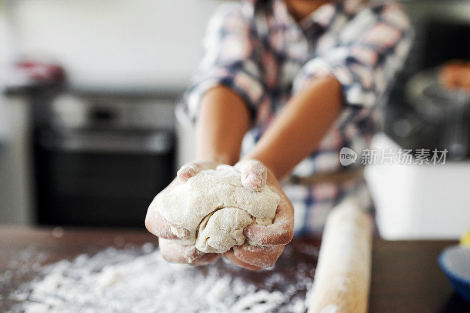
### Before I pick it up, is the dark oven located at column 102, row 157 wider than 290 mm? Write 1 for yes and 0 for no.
1

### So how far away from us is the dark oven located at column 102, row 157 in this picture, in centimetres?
247.0 cm

